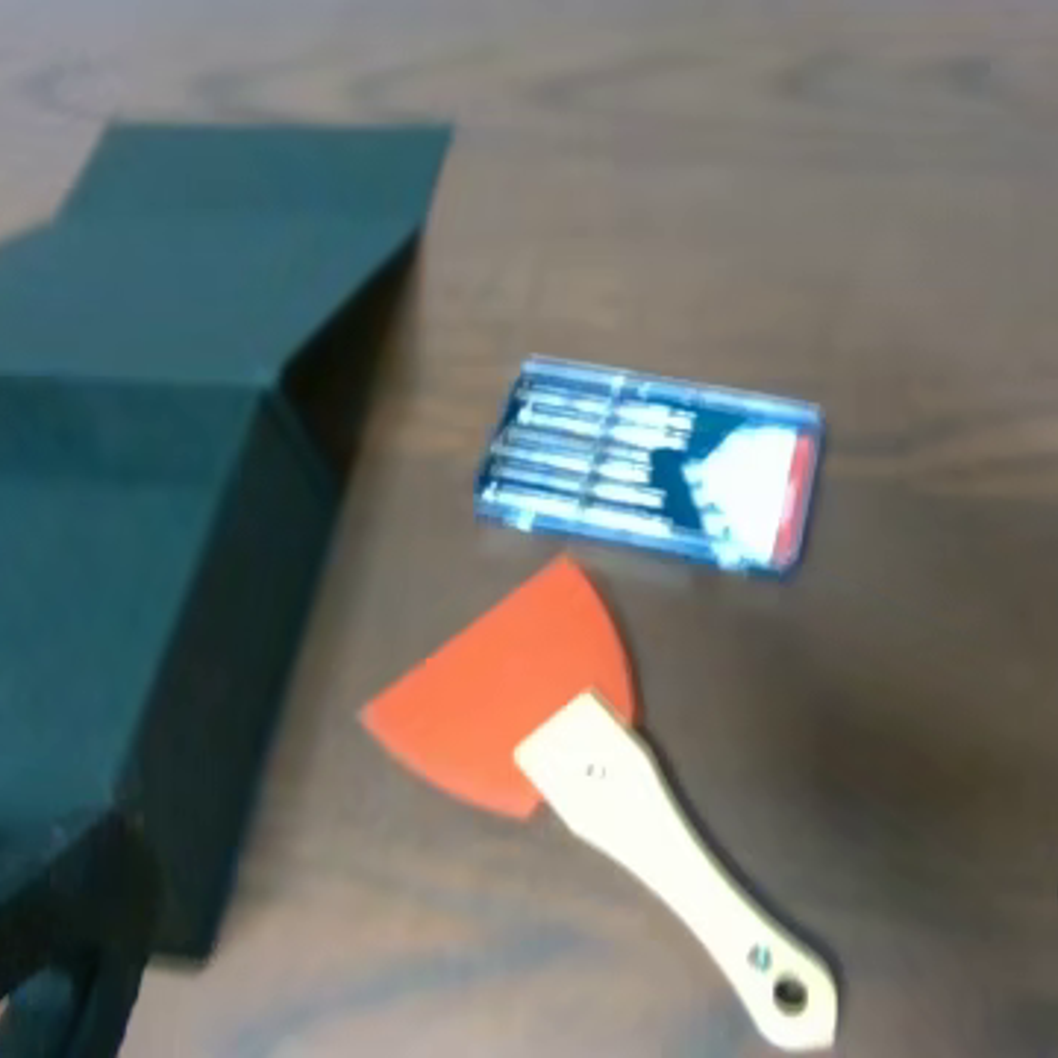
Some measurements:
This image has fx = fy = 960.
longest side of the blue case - 0.131 m
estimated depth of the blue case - 0.385 m
